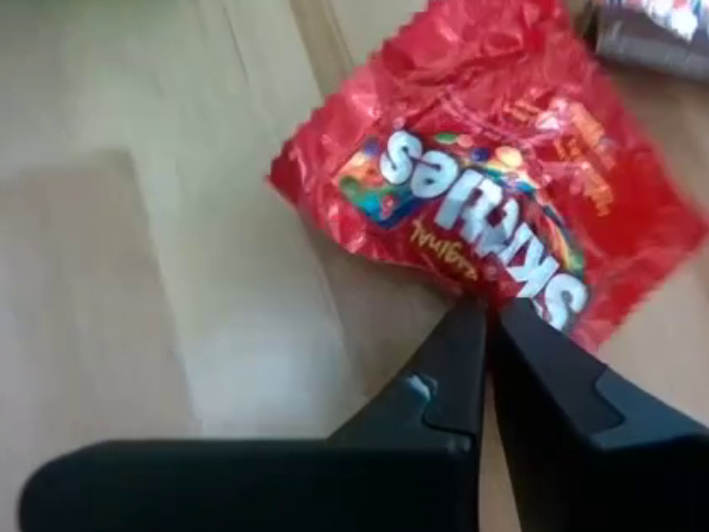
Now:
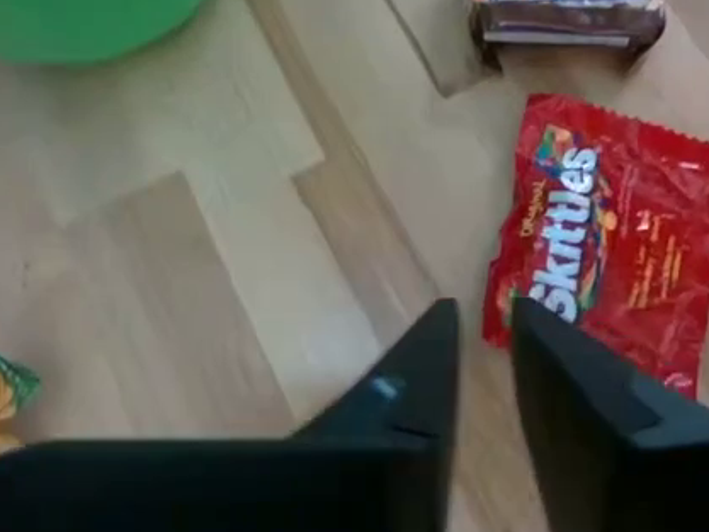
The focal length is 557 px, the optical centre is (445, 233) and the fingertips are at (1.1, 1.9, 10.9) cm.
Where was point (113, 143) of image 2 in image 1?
[33, 90]
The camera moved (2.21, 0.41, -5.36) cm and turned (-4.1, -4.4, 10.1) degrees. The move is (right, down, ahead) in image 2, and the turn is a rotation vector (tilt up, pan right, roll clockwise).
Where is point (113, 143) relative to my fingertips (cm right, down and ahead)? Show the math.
Same point in image 1: (33, 90)
Lens distortion: small
Without the rotation = (33, 90) rotated by (4.1, 4.4, -10.1) degrees = (69, 124)
Shift in x = 69 - 113 = -44 px
Pixels from centre = 69 - 445 = -376 px
Depth = (focal length * move right - pixels from centre * move ahead) / shift = (557 * 2.21 - (-376) * (-5.36)) / (-44) = (1230.97 - 2015.36) / (-44) = -784.39 / (-44) = 17.8 cm
Right of the camera ≈ -10.8 cm
Down from the camera ≈ -2.9 cm
From the fingertips = (right, down, depth) - fingertips = (-10.8, -2.9, 17.8) - (1.1, 1.9, 10.9) = (-11.9, -4.8, 6.9) cm
Between the fingers? no
